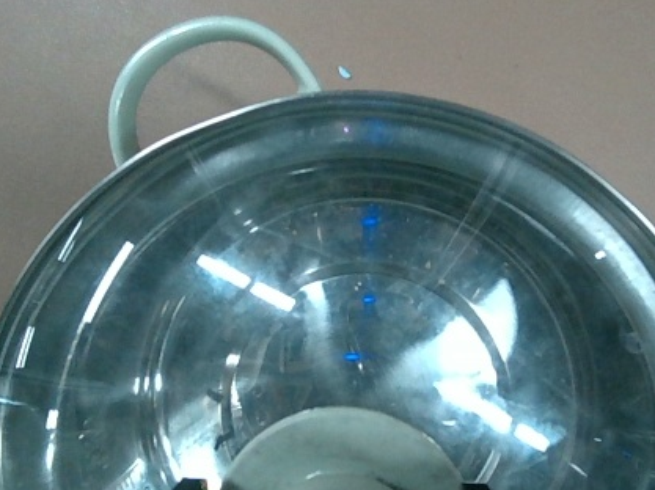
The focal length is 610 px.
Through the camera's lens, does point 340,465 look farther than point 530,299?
No

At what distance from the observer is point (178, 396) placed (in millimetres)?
257

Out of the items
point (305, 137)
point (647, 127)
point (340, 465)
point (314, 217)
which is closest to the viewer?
point (340, 465)

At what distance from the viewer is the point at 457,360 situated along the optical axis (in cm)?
28.1

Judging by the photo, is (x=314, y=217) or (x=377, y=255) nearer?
(x=314, y=217)

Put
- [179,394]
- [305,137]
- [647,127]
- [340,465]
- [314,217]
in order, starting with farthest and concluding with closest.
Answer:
[647,127] > [179,394] > [314,217] > [305,137] > [340,465]

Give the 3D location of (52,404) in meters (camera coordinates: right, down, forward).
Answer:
(-0.091, 0.053, 0.204)

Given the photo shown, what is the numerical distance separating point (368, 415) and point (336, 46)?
0.22m

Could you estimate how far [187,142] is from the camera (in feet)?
0.61

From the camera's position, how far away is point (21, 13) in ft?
1.10

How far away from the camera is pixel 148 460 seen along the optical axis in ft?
0.79

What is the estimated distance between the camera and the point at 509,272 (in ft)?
0.80

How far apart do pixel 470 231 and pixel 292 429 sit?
0.383ft

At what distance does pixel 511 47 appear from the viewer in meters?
0.31

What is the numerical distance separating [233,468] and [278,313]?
129 millimetres

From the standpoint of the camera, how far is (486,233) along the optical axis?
0.23 meters

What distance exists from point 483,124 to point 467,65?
5.76 inches

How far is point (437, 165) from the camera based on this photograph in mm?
193

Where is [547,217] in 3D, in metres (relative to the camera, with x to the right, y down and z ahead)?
(0.070, -0.009, 0.189)

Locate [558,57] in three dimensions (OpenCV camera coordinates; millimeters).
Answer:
(117, -95, 309)

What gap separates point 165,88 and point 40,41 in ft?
0.23

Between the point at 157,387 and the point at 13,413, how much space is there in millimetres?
58
